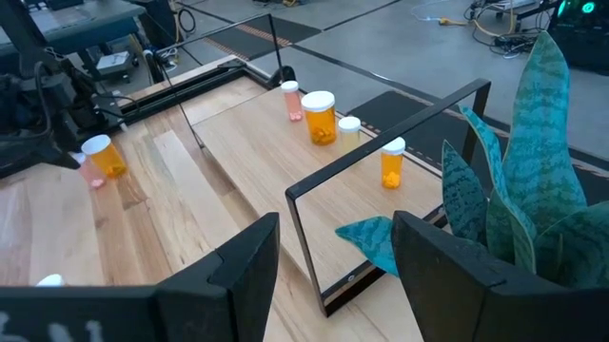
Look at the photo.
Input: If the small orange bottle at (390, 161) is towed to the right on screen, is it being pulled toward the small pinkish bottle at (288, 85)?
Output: No.
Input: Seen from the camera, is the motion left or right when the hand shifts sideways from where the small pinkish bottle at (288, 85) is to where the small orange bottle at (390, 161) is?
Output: Right.
